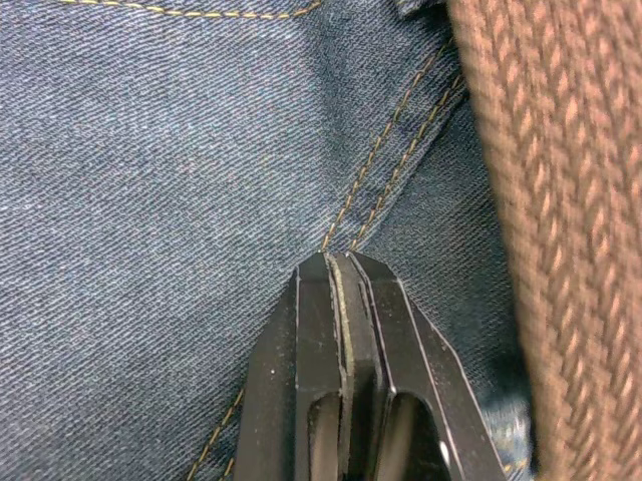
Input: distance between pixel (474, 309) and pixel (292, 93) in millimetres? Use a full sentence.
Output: From pixel (474, 309) to pixel (292, 93) it is 70 millimeters.
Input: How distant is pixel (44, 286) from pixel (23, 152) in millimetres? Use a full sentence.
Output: The distance separating pixel (23, 152) and pixel (44, 286) is roughly 29 millimeters.
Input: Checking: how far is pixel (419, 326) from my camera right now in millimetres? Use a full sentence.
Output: The camera depth at pixel (419, 326) is 66 millimeters.
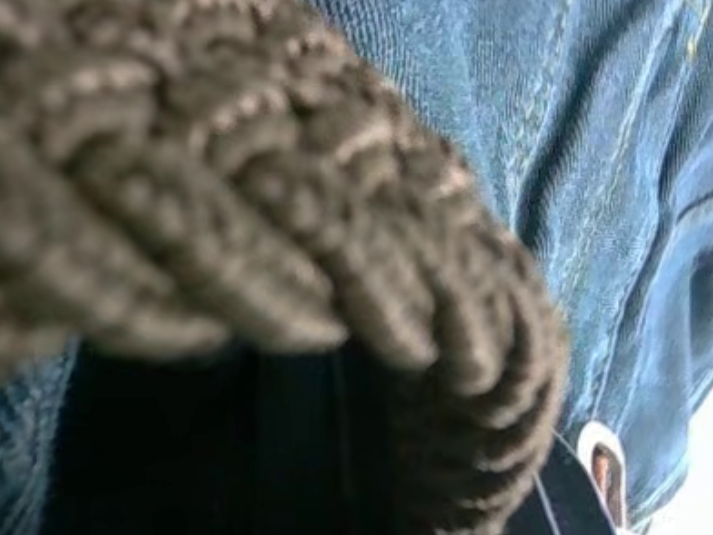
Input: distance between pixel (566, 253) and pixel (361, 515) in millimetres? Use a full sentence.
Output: From pixel (566, 253) to pixel (361, 515) it is 89 millimeters.
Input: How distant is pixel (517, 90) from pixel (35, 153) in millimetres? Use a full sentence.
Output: The distance separating pixel (35, 153) and pixel (517, 90) is roughly 92 millimeters.
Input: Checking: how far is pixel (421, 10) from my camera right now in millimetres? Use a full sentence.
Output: The camera depth at pixel (421, 10) is 95 millimeters.
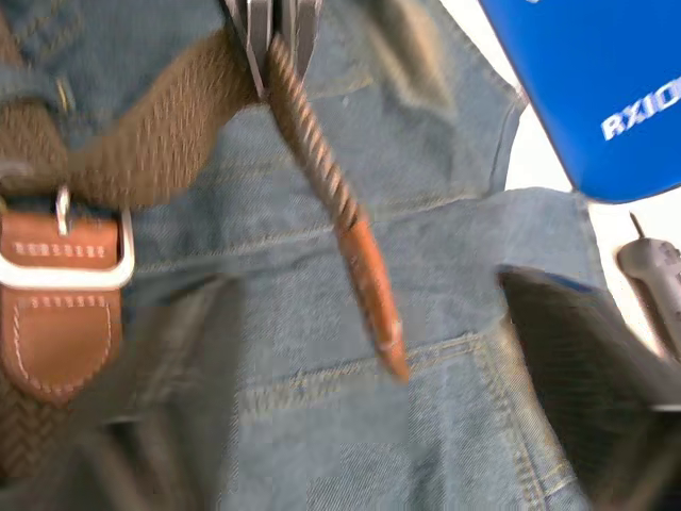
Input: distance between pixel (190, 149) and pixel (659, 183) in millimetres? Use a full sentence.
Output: From pixel (190, 149) to pixel (659, 183) it is 417 millimeters.
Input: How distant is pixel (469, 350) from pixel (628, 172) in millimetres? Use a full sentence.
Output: The distance separating pixel (628, 172) and pixel (469, 350) is roughly 275 millimeters.
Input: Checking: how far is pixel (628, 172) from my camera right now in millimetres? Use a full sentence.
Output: The camera depth at pixel (628, 172) is 392 millimeters.
